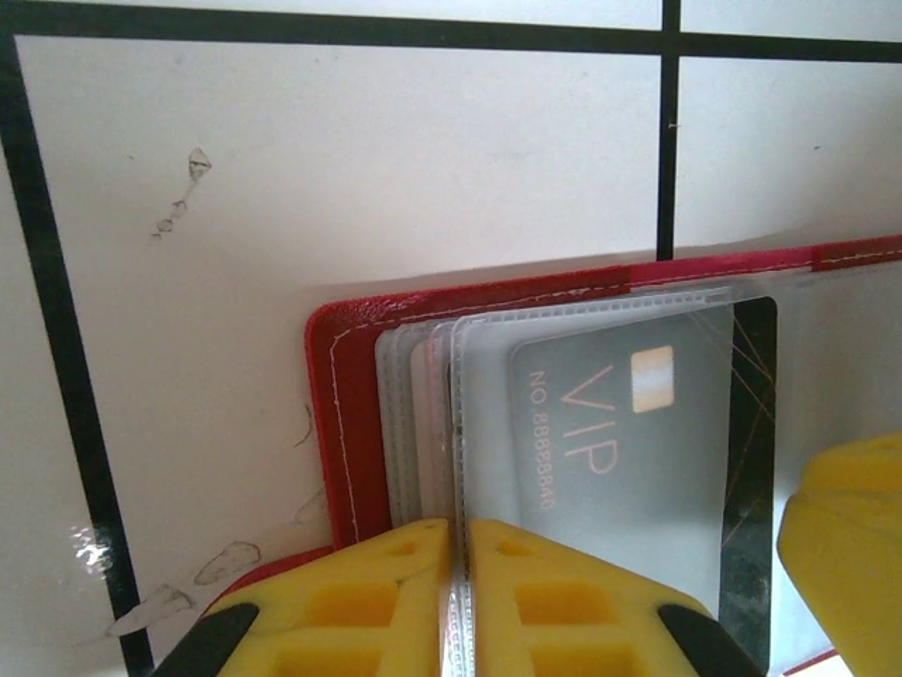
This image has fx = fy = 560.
Along the approach axis only, how far from the fingertips to the pale grey VIP credit card at (620, 437)?

approx. 13 mm

Along the approach axis only, how far from the fingertips to the dark credit card at (757, 423)?

approx. 23 mm

move needed by the fingertips to reach the card holder at (343, 423), gripper frame

18 mm left; 21 mm up; 5 mm forward

Is the closest approach of the TCP's axis to the dark credit card at (757, 423) within 30 mm? (yes/no)

no

Looking at the image, how far left or right of the fingertips is the pale grey VIP credit card at (620, 437)?

29 mm right

